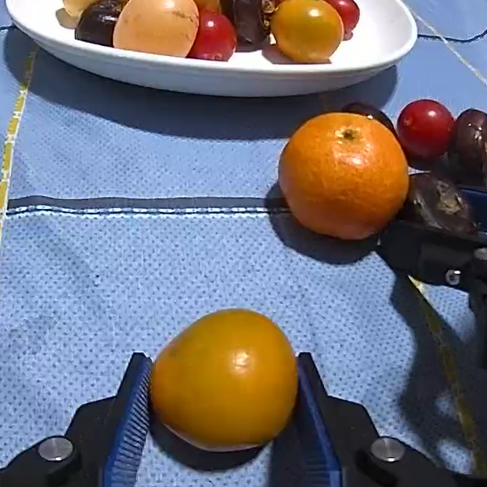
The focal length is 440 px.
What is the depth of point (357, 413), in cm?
8.9
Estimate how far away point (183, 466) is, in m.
0.114
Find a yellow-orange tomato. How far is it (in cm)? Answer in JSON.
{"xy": [225, 379], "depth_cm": 9.6}
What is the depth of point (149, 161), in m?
0.177
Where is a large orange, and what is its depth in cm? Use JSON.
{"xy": [343, 177], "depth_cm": 13.7}
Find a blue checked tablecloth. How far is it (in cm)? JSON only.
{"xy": [83, 252], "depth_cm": 14.9}
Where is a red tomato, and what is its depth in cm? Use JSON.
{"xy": [424, 128], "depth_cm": 18.6}
